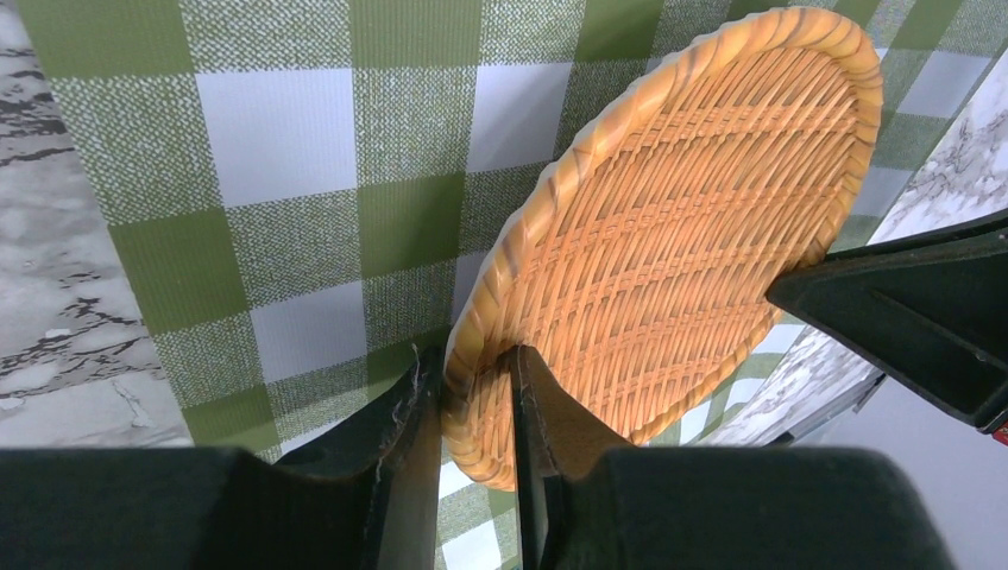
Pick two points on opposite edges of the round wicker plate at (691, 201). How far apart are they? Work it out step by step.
Actual span: about 16.8 cm
Edges: (460, 467), (859, 29)
Apparent span = sqrt((859 - 460)^2 + (467 - 29)^2) = 592 px
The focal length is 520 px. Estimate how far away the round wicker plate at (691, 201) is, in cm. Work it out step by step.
Depth = focal length * actual span / apparent span = 520 * 16.8 / 592 = 14.8 cm
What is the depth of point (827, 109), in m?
0.160
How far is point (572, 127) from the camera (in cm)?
13.1
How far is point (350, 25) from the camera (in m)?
0.088
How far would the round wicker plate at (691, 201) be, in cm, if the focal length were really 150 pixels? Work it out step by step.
Depth = focal length * actual span / apparent span = 150 * 16.8 / 592 = 4.3 cm
